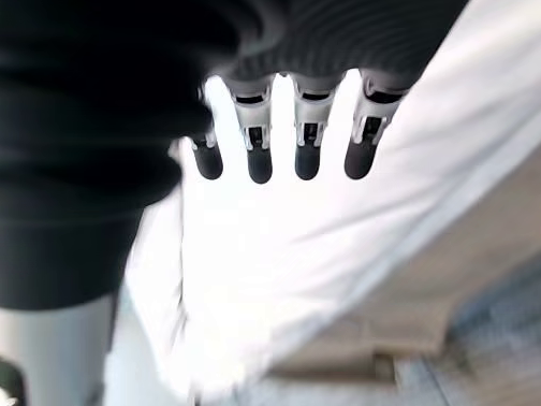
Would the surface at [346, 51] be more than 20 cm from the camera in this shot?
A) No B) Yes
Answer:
A)
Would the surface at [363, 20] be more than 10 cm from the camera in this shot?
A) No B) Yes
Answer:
A)
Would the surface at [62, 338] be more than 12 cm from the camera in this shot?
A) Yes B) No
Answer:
B)
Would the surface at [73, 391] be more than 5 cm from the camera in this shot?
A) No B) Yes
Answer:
B)
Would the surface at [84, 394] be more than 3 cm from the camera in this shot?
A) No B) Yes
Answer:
B)
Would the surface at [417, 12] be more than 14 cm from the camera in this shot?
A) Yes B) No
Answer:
B)
